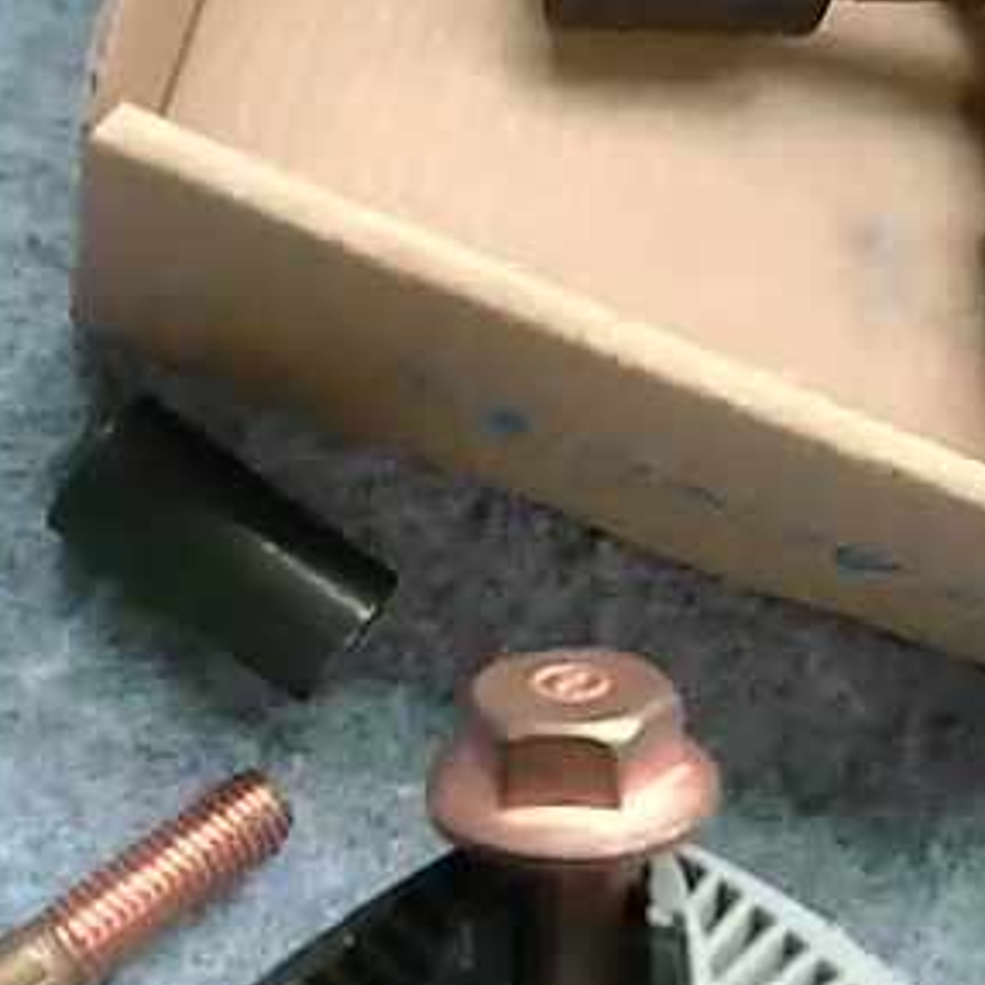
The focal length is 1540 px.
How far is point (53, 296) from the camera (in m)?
0.176
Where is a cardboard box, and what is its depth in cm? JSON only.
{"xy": [722, 485], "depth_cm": 16.5}
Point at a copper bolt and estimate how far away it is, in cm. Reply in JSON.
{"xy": [574, 767], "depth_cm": 10.7}
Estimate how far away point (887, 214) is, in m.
0.214
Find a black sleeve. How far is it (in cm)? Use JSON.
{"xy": [214, 547], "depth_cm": 16.4}
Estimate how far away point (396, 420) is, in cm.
17.4
